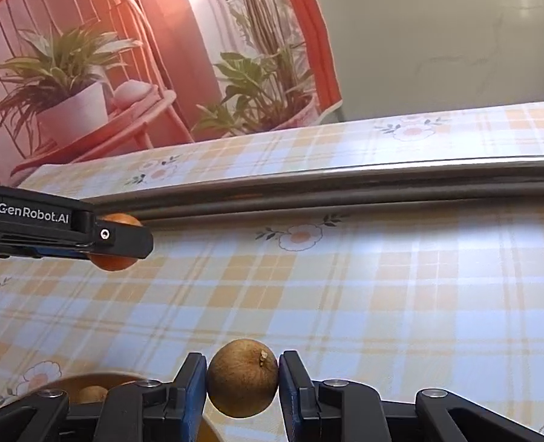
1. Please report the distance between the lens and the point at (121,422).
7.3 centimetres.
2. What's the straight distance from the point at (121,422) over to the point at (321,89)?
120.3 centimetres.
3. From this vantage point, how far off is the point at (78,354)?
27.7 centimetres.
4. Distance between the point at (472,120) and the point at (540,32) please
103.8 centimetres.
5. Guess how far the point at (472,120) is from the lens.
38.3 centimetres.
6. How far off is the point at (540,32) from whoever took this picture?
108.0 centimetres.
